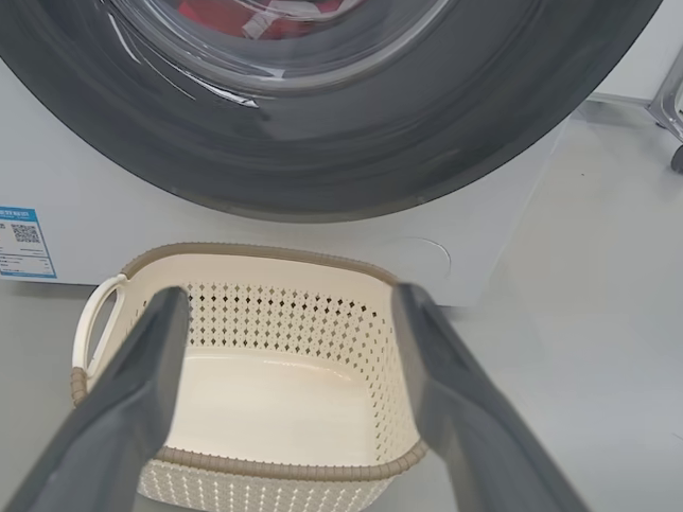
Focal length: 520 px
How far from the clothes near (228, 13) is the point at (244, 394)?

14.8 inches.

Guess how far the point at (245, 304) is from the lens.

21.6 inches.

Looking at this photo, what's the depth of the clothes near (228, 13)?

17.3 inches.

